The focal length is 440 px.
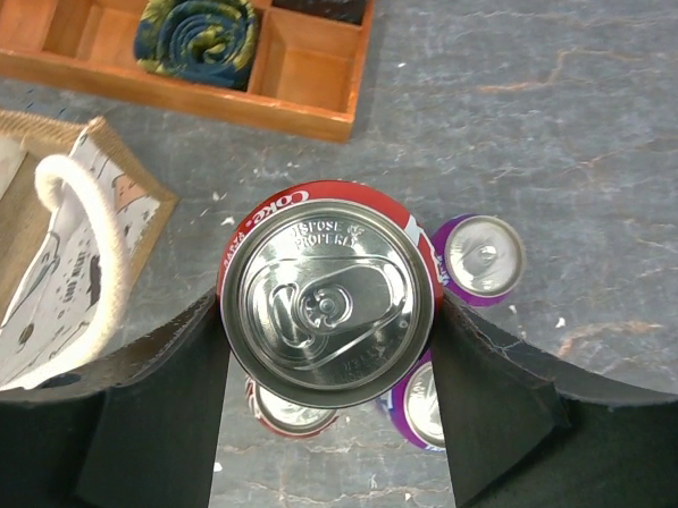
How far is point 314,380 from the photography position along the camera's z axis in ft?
0.38

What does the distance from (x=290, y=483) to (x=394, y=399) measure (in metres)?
0.14

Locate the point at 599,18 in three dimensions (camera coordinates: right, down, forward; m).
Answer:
(0.278, -0.252, 0.469)

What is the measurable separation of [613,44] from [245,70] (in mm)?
389

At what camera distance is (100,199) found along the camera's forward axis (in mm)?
167

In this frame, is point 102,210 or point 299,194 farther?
point 102,210

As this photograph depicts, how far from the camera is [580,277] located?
415mm

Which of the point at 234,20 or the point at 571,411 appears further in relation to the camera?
the point at 234,20

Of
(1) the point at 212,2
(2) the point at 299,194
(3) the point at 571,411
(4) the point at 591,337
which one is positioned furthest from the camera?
(4) the point at 591,337

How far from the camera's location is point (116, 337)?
360 mm

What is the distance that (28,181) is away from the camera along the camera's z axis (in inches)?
14.64

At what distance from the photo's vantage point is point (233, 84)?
1.171ft

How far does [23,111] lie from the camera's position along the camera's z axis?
0.38 m

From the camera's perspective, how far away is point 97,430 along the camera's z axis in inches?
2.36

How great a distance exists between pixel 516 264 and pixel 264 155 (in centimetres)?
23.5

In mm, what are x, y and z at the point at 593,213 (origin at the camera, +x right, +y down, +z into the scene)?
(247, -39, 428)

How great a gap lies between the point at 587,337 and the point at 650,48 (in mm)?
322

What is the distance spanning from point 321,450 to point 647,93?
0.48 meters

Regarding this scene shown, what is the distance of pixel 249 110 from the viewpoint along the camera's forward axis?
0.37m

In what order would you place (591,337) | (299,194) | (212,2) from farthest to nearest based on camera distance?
(591,337) → (212,2) → (299,194)

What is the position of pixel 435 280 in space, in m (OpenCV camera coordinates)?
(0.025, 0.007, 0.113)

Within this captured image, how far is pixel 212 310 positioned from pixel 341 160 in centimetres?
30.6

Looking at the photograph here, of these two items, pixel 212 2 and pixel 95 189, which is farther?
pixel 212 2
